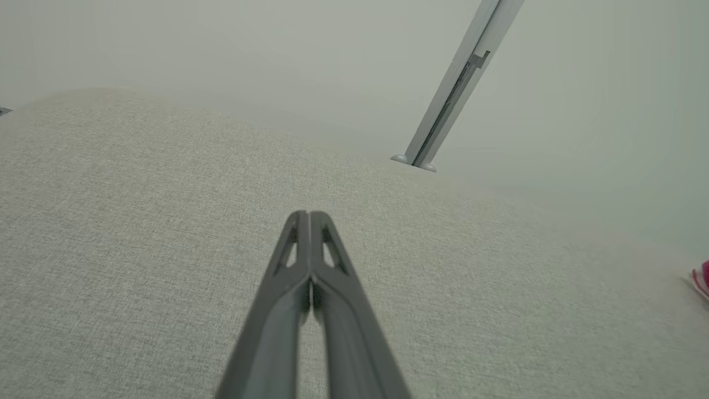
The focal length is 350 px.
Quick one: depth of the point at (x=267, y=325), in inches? About 2.6 inches.
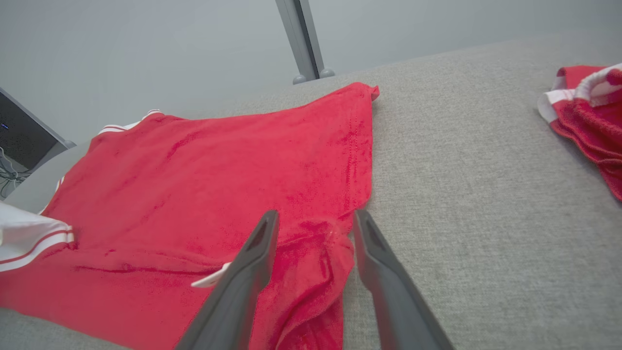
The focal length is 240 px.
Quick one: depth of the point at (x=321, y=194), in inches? About 6.9 inches.
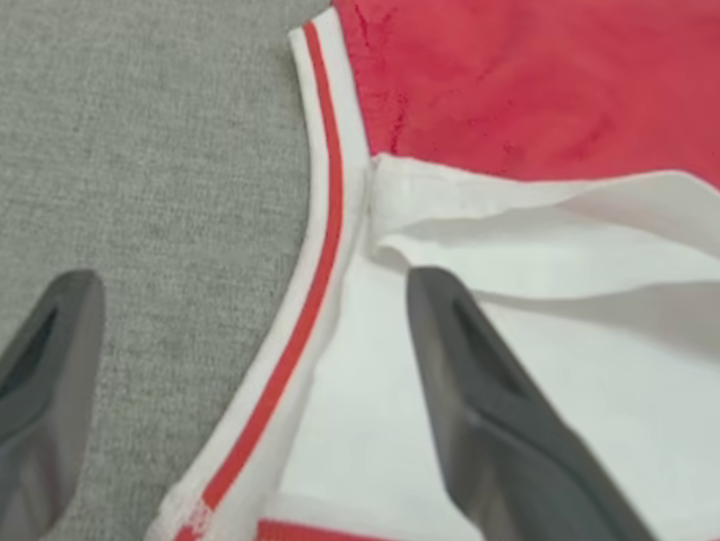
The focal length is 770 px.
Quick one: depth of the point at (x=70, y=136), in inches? About 7.2 inches.
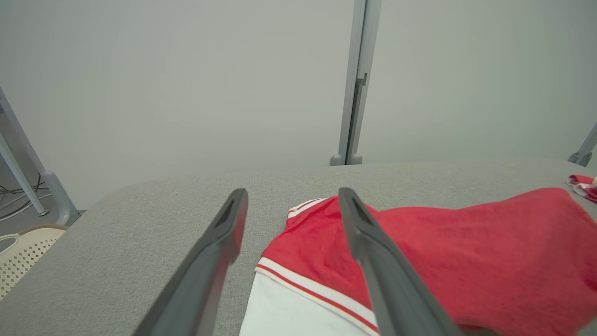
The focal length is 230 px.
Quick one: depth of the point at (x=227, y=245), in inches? About 3.0 inches.
